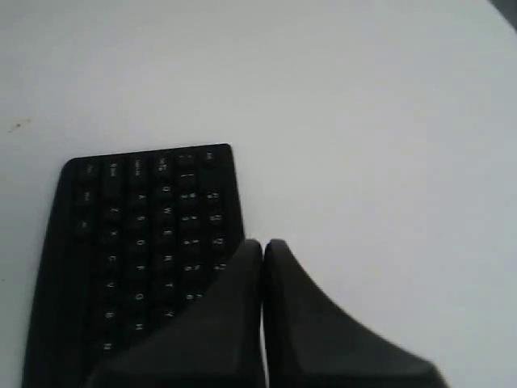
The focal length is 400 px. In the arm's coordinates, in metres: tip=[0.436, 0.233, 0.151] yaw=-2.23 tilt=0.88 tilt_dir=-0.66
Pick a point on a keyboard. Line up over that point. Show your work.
Keyboard: at (144, 230)
Where the gripper would land: (251, 355)
Error right in the image ≈ -0.080 m
Error up in the image ≈ 0.080 m
Image right, in the arm's axes = (cos(yaw), sin(yaw)) = (cos(-2.23), sin(-2.23)) = (-0.612, -0.790)
Image up, in the arm's axes = (-sin(yaw), cos(yaw)) = (0.790, -0.612)
Move = error right × image right + error up × image up = -0.080 × (-0.612, -0.790) + 0.080 × (0.790, -0.612) = (0.112, 0.014) m
Target = tip + move = (0.436, 0.233) + (0.112, 0.014) = (0.548, 0.247) m
Length of the move = √(0.112² + 0.014²) = 0.113 m
Lined up before the move (within 0.02 m)? 0.113 ≥ 0.02, so no
